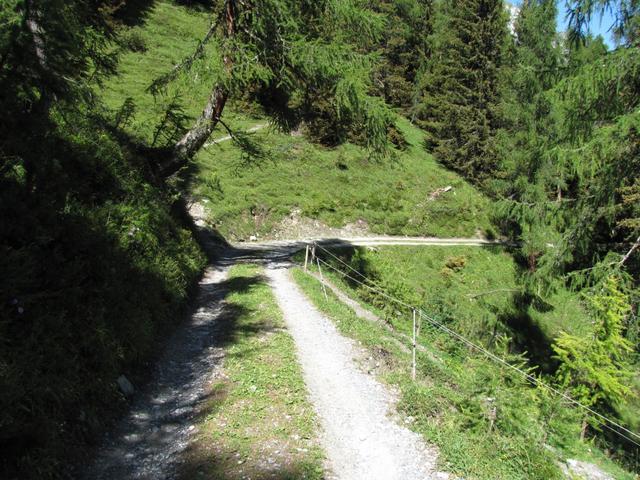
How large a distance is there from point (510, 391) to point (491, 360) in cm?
267

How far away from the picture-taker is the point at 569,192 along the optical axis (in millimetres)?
33781

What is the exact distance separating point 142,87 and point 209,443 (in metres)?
31.2

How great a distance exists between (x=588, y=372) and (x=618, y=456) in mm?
3216

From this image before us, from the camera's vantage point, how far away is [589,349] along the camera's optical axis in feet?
32.2

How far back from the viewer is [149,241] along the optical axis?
30.7 feet

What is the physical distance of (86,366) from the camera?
570 cm

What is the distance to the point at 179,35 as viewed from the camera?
42094 mm

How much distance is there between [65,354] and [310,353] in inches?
169

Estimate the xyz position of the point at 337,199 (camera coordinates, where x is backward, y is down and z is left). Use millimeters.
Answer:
(-30562, -2877, -1243)

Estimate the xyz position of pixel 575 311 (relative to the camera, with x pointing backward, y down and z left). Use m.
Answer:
(-25.14, 4.18, -14.93)

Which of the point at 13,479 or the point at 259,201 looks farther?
the point at 259,201

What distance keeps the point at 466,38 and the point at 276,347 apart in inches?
1577

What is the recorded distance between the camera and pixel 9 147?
5984 mm

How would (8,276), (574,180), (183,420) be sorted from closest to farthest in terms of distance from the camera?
(8,276) < (183,420) < (574,180)

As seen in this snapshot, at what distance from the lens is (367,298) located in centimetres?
1464

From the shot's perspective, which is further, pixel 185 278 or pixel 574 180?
pixel 574 180

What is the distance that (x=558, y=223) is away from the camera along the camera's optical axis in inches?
750

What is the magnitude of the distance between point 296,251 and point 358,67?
10091 millimetres

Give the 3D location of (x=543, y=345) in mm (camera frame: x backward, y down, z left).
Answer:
(-23234, 5697, -12069)

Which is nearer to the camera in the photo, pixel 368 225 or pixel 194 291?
pixel 194 291

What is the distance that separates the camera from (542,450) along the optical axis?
563 cm

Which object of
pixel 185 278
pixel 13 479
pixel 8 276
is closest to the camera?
pixel 13 479
